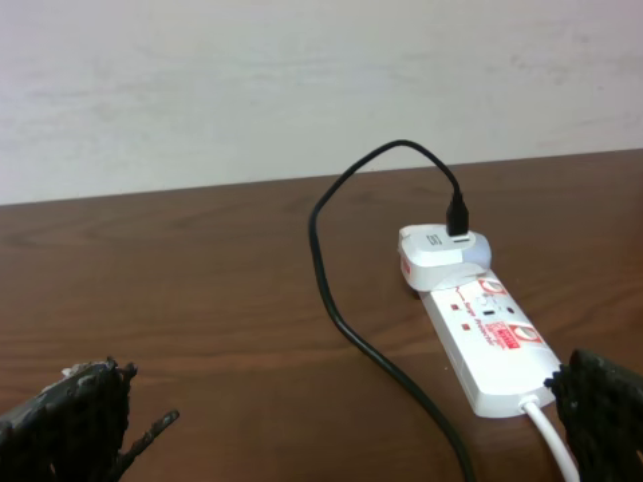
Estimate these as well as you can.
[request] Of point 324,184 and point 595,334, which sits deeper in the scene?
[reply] I'd go with point 324,184.
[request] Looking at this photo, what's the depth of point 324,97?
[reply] Approximately 571 mm.
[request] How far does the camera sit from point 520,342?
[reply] Estimated at 296 mm.
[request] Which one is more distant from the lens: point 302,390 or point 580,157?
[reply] It's point 580,157.
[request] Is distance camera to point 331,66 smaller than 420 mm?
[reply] No
